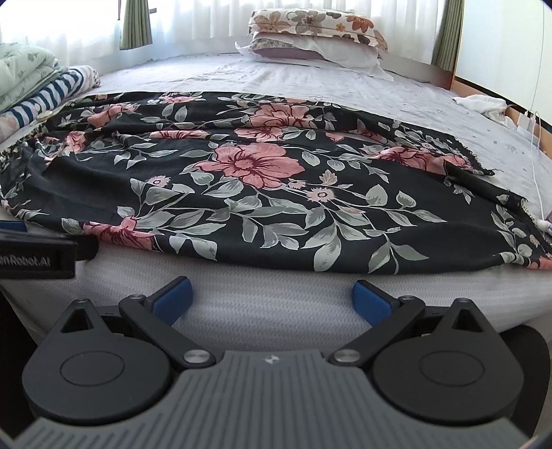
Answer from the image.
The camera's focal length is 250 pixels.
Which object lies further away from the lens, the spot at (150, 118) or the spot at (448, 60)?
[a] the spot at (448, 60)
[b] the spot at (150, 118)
[a]
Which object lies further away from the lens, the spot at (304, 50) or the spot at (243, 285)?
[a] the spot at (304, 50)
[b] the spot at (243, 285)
[a]
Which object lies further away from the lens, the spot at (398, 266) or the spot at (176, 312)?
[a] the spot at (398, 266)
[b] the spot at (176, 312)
[a]
